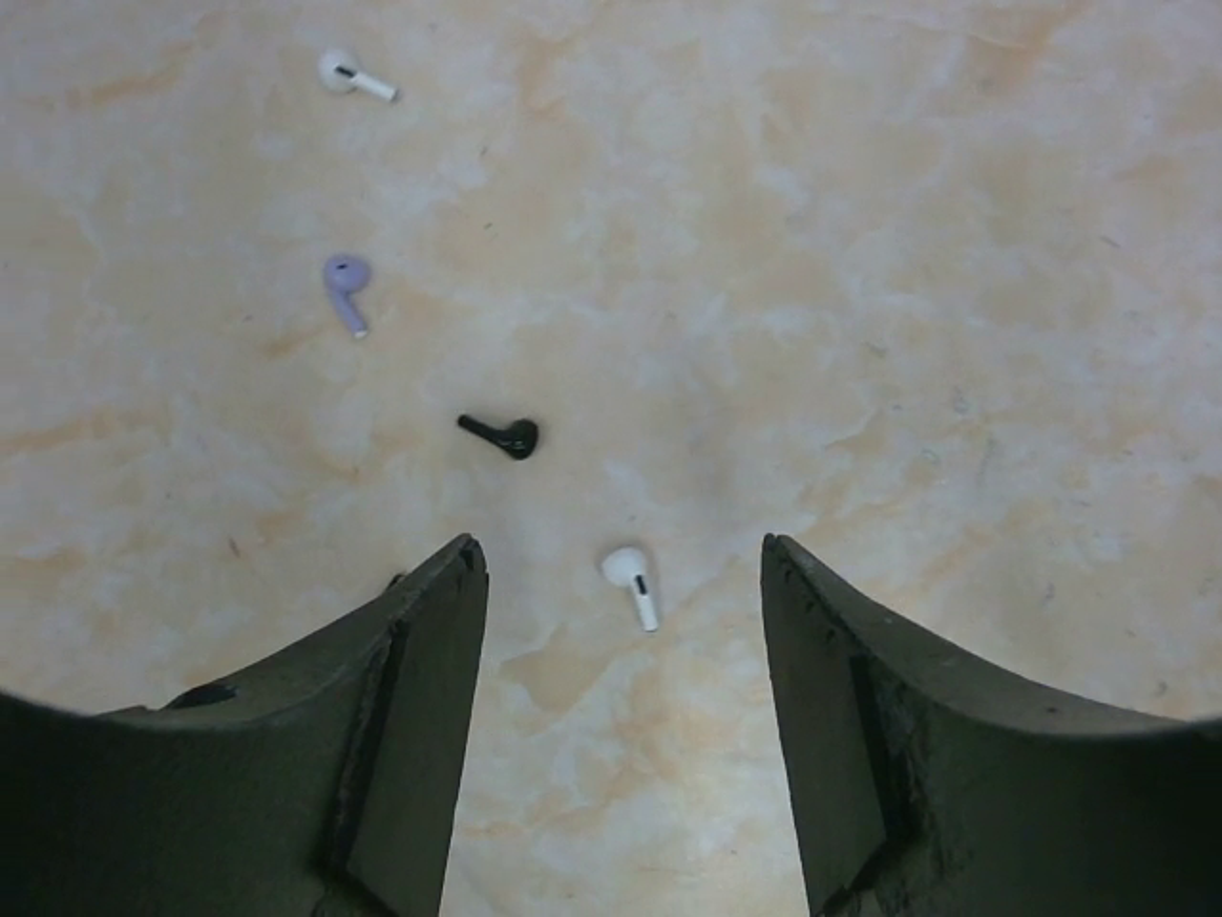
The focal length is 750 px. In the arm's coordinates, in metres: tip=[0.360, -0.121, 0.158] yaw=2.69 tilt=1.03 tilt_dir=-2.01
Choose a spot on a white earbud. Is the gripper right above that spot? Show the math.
White earbud: pixel (625, 568)
Going straight down, the gripper lands at: (638, 568)
Error right in the image ≈ -0.005 m
Error up in the image ≈ 0.000 m
Image right, in the arm's axes = (cos(yaw), sin(yaw)) = (cos(2.69), sin(2.69)) = (-0.900, 0.436)
Image up, in the arm's axes = (-sin(yaw), cos(yaw)) = (-0.436, -0.900)
Move = error right × image right + error up × image up = -0.005 × (-0.900, 0.436) + 0.000 × (-0.436, -0.900) = (0.005, -0.002) m
New position = tip + move = (0.360, -0.121) + (0.005, -0.002) = (0.365, -0.123) m
Distance to move = √(0.005² + (-0.002)²) = 0.005 m
Lined up (within 0.02 m)? 0.005 < 0.02, so yes
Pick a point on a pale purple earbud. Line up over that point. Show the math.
Pale purple earbud: pixel (346, 272)
Going straight down, the gripper lands at: (638, 568)
Error right in the image ≈ -0.116 m
Error up in the image ≈ 0.116 m
Image right, in the arm's axes = (cos(yaw), sin(yaw)) = (cos(2.69), sin(2.69)) = (-0.900, 0.436)
Image up, in the arm's axes = (-sin(yaw), cos(yaw)) = (-0.436, -0.900)
Move = error right × image right + error up × image up = -0.116 × (-0.900, 0.436) + 0.116 × (-0.436, -0.900) = (0.054, -0.155) m
New position = tip + move = (0.360, -0.121) + (0.054, -0.155) = (0.414, -0.276) m
Distance to move = √(0.054² + (-0.155)²) = 0.164 m
Already lined up (within 0.02 m)? 0.164 ≥ 0.02, so no
